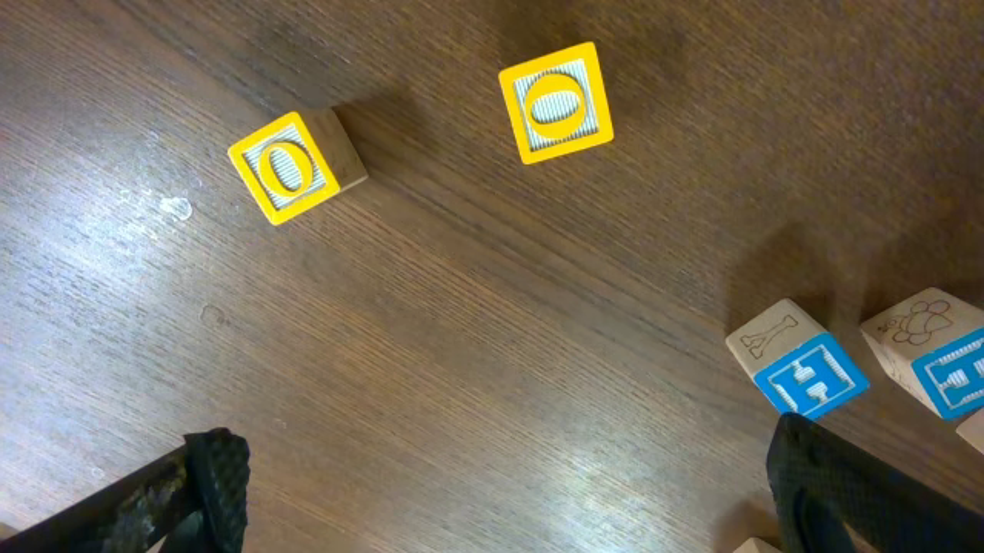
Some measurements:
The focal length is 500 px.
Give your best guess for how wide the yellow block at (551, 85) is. 1 inch or so.
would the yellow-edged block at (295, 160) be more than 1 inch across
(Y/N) Y.
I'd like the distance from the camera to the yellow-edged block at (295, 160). Around 7 inches.
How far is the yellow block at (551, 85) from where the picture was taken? The yellow block at (551, 85) sits about 6 inches away.
